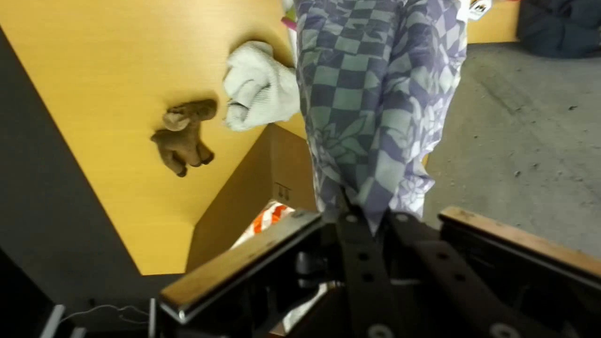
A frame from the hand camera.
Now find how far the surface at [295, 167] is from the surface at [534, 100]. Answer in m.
approximately 0.442 m

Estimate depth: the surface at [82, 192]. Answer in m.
approximately 1.916 m

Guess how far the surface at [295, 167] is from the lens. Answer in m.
approximately 0.731 m

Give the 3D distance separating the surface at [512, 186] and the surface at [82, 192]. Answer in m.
approximately 2.083 m

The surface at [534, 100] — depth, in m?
approximately 0.568 m

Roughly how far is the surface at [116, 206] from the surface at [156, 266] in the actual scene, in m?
approximately 0.294 m

